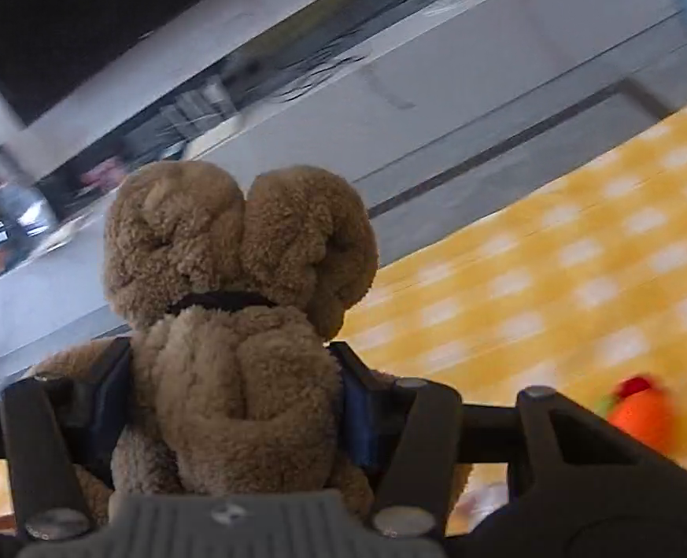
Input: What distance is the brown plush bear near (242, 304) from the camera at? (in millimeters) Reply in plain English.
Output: In this image, the depth of the brown plush bear near (242, 304) is roughly 117 mm.
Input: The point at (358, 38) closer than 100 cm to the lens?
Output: no
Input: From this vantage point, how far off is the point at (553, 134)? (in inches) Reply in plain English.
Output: The camera is separated from the point at (553, 134) by 51.3 in.
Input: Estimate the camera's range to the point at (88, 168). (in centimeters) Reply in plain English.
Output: The depth of the point at (88, 168) is 189.2 cm.
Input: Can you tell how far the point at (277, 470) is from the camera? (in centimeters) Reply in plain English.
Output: In this image, the depth of the point at (277, 470) is roughly 10.1 cm.
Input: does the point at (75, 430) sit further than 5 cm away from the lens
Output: yes
